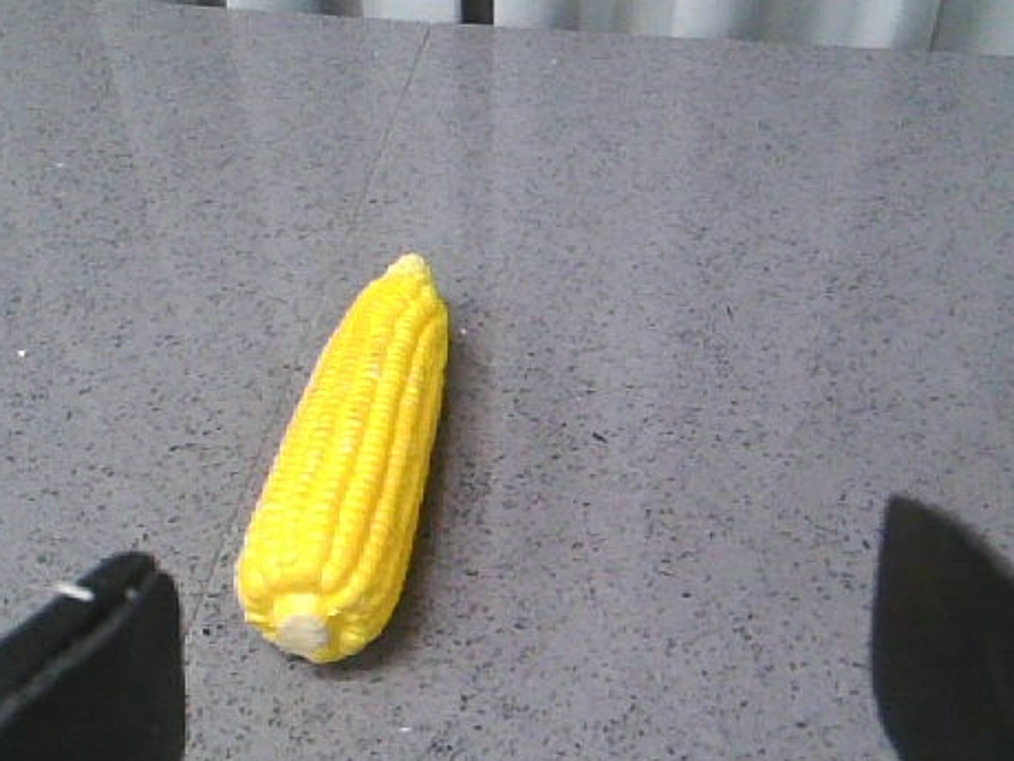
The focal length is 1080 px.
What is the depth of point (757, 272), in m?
0.491
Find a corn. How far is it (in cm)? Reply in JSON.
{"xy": [327, 550], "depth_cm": 30.5}
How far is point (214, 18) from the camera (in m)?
0.692
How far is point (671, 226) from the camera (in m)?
0.520
